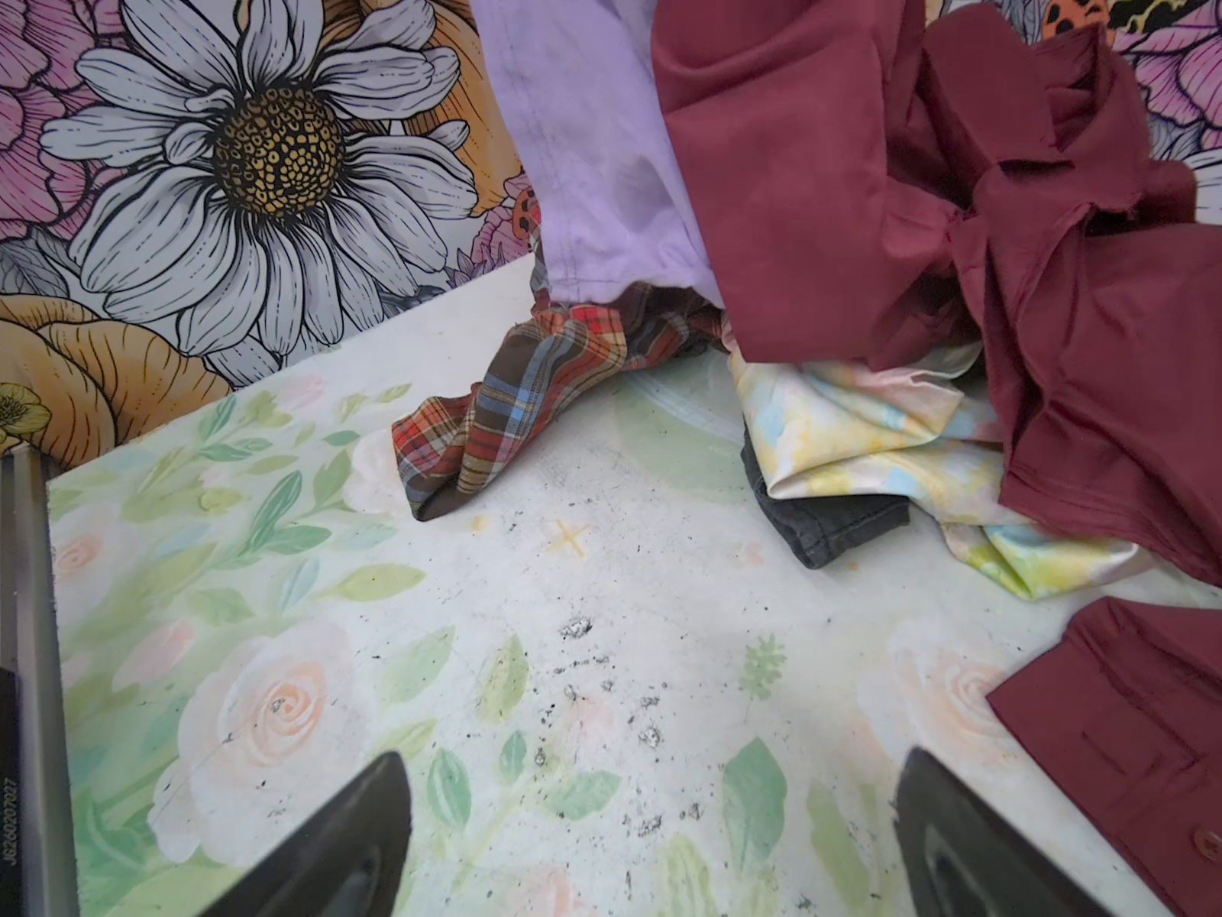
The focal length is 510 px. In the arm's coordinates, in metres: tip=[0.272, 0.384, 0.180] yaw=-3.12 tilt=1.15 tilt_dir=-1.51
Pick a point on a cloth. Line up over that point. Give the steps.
Cloth: at (567, 59)
Going straight down, the gripper lands at: (674, 865)
Error right in the picture ≈ -0.032 m
Error up in the picture ≈ 0.254 m
Picture right, in the arm's axes = (cos(yaw), sin(yaw)) = (cos(-3.12), sin(-3.12)) = (-1.000, -0.022)
Picture up, in the arm's axes = (-sin(yaw), cos(yaw)) = (0.022, -1.000)
Move = error right · picture right + error up · picture up = -0.032 · (-1.000, -0.022) + 0.254 · (0.022, -1.000) = (0.038, -0.253) m
Target = tip + move = (0.272, 0.384) + (0.038, -0.253) = (0.310, 0.131) m
Distance to move = √(0.038² + (-0.253)²) = 0.256 m
Lined up before moving (within 0.02 m)? 0.256 ≥ 0.02, so no
